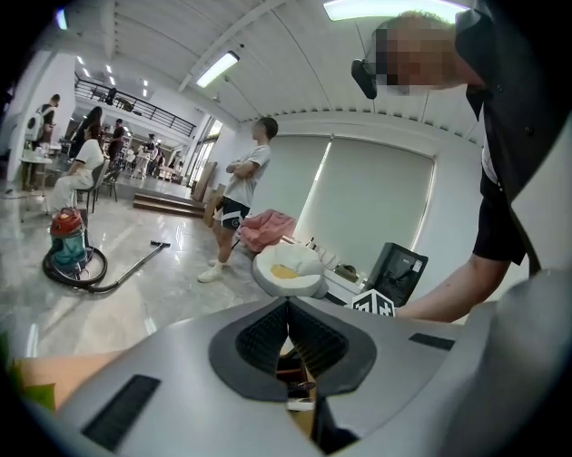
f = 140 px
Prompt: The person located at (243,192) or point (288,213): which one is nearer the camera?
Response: person located at (243,192)

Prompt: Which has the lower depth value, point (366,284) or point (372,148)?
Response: point (366,284)

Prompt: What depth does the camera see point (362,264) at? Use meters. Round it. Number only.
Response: 1.8

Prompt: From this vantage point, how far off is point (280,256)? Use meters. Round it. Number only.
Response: 1.9

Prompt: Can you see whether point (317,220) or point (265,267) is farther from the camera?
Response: point (317,220)

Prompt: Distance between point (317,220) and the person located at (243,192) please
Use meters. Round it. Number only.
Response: 1.4

